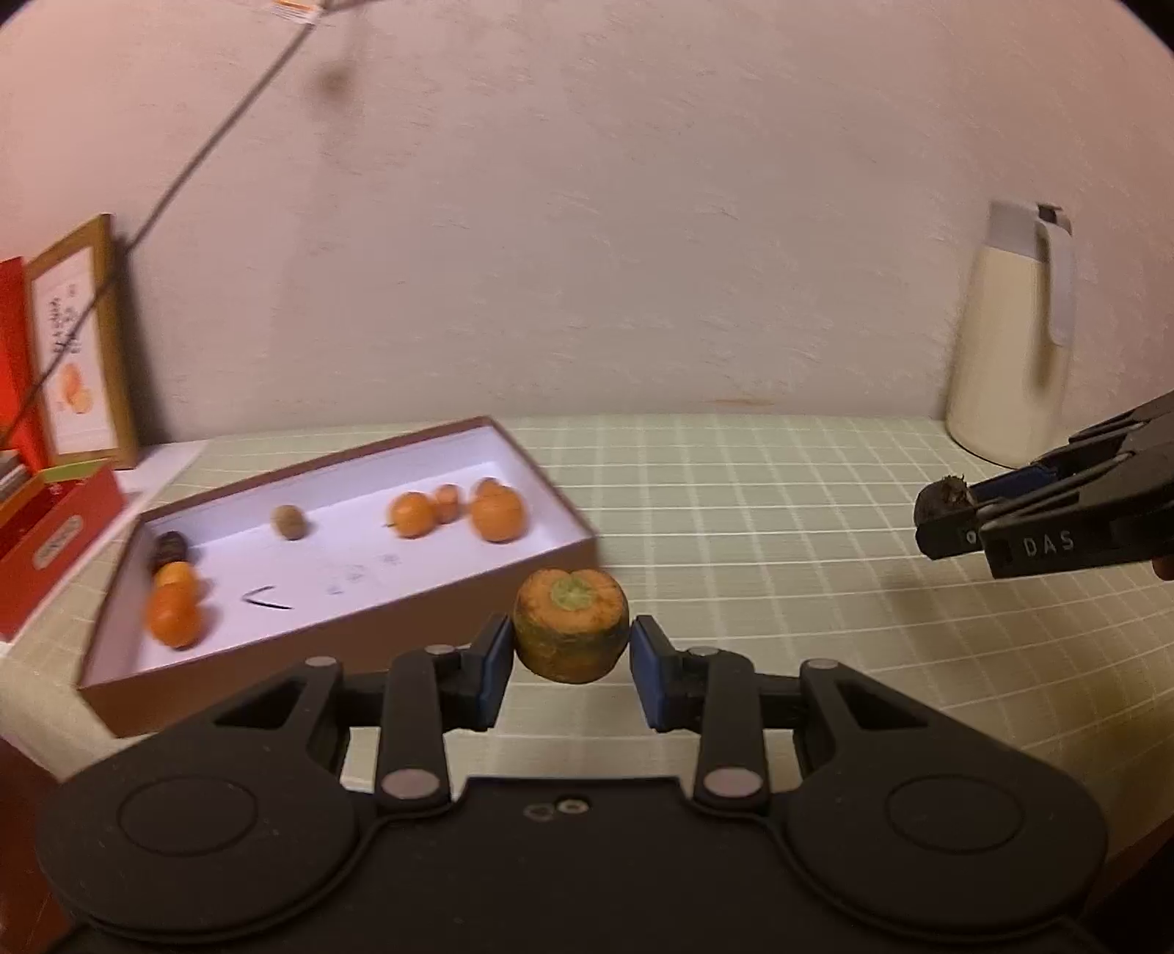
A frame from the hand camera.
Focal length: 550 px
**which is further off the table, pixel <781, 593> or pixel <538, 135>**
Pixel <538, 135>.

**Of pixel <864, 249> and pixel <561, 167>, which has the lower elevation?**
Pixel <864, 249>.

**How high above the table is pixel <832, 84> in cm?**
35.6 centimeters.

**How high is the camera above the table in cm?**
21.9 centimeters.

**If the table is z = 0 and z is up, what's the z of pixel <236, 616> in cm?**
0.0 centimeters.

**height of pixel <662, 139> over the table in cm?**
27.8 centimeters.

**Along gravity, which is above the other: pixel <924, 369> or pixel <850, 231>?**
Pixel <850, 231>.

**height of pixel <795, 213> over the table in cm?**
21.0 centimeters.

